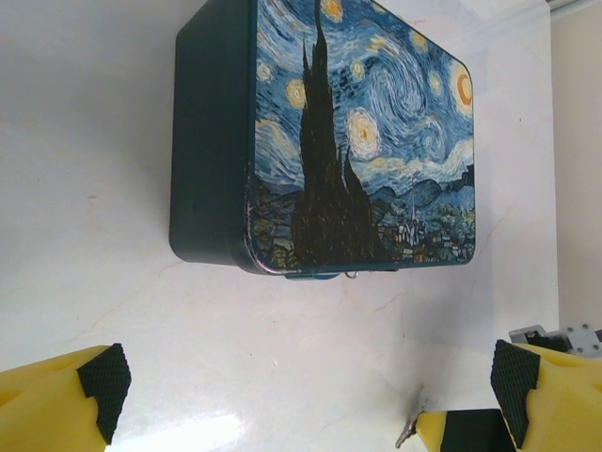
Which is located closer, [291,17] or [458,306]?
[291,17]

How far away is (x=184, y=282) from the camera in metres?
0.19

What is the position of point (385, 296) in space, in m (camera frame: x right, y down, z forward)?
(0.066, 0.056, 0.294)

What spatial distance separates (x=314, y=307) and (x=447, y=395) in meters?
0.20

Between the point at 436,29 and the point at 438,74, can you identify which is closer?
the point at 438,74

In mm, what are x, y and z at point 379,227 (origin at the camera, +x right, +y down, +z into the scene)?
(36, 1, 172)

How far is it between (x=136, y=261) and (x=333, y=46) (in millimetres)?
130

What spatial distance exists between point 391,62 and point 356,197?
7.5 cm

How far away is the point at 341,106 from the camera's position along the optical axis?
0.519 ft

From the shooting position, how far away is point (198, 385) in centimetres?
18.8

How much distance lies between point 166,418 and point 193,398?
15 mm

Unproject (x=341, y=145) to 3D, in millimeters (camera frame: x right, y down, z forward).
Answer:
(17, -34, 157)

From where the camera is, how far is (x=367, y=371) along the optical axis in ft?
0.91

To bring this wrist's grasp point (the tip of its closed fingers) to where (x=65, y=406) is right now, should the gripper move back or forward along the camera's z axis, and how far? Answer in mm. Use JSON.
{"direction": "back", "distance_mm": 21}

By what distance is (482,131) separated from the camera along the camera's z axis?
1.416 feet

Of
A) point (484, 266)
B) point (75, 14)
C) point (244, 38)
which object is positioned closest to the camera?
point (244, 38)

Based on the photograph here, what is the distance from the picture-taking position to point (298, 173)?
14.0cm

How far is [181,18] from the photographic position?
19.0 centimetres

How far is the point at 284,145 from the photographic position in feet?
0.45

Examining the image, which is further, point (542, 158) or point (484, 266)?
point (542, 158)

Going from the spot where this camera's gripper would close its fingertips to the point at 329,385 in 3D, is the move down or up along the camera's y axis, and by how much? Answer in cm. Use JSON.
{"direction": "down", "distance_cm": 7.3}

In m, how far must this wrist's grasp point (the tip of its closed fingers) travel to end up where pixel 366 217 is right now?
0.09

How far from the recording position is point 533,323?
0.52m

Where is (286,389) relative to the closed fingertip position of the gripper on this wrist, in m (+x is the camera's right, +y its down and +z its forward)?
(-0.011, 0.065, 0.132)

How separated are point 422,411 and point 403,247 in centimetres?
21.5

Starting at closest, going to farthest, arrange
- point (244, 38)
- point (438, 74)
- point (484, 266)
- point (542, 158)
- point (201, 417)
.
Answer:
point (244, 38) < point (201, 417) < point (438, 74) < point (484, 266) < point (542, 158)

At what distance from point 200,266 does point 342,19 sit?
136 mm
